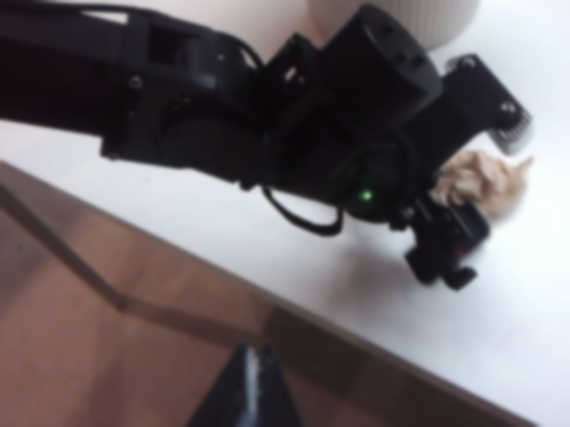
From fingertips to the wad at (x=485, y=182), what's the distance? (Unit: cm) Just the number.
35.6
